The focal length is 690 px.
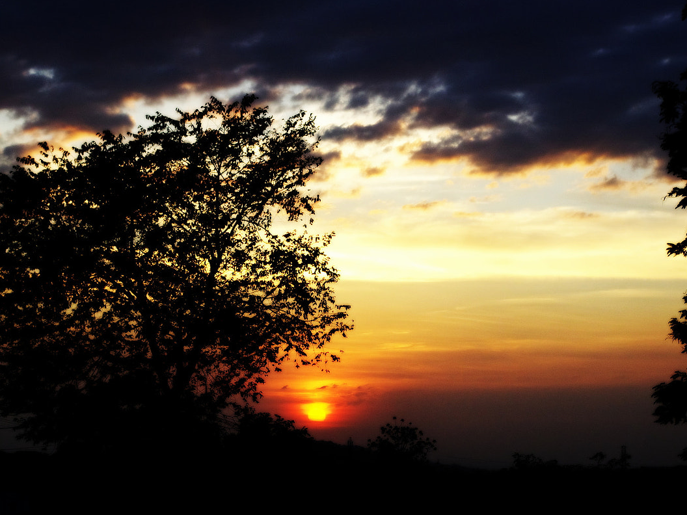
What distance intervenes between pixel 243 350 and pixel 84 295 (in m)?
6.84

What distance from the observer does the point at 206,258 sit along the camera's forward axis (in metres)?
29.1

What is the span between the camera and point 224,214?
29444mm

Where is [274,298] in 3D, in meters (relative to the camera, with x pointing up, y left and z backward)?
(-1.76, 2.95, -29.47)

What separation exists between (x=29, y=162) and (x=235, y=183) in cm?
846

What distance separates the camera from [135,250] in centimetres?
2869

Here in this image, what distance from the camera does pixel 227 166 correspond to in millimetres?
29537

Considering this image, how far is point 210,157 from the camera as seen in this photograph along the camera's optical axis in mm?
29338

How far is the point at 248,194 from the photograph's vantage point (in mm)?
29543

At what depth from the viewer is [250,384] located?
97.4 feet

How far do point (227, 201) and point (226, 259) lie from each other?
8.03 ft

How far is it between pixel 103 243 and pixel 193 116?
6.48m

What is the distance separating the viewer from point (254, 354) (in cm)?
2949

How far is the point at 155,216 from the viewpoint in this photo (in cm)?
2889

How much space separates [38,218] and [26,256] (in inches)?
68.1

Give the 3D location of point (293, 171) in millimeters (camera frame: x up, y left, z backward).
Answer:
(3720, 2234, -30463)

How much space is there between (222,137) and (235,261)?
17.1ft

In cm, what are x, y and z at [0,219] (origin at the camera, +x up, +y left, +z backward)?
(154, 1389, -2800)
